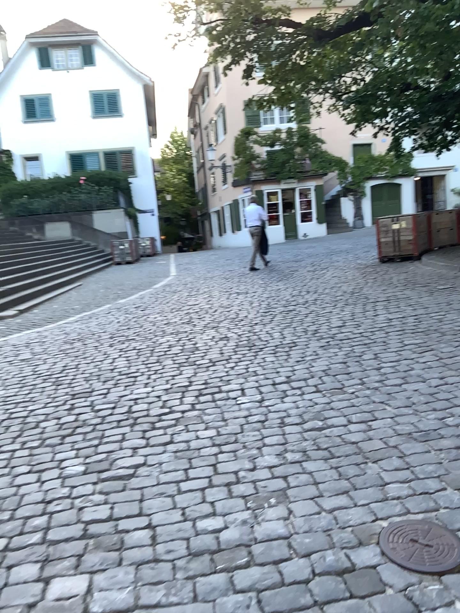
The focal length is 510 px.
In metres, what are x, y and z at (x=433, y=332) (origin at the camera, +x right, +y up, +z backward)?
(1.94, -0.31, -4.84)

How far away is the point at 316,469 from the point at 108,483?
42.1 inches

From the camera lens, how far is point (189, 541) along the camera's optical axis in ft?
6.86

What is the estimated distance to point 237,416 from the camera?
3393mm

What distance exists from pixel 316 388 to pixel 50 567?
2.27m

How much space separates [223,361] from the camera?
469 centimetres

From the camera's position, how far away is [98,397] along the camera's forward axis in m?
4.00

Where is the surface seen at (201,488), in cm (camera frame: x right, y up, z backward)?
(-14, -93, -250)

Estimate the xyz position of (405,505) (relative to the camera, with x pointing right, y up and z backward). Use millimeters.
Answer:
(759, -887, -2197)

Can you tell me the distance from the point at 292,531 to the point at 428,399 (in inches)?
65.4

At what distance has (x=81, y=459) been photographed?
2.92 meters

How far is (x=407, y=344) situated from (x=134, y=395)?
8.00 ft

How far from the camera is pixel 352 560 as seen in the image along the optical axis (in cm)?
189

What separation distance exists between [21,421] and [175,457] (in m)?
1.39

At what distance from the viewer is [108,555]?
204cm

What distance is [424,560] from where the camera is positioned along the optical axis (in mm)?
1857

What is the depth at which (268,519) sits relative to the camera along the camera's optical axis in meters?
2.19
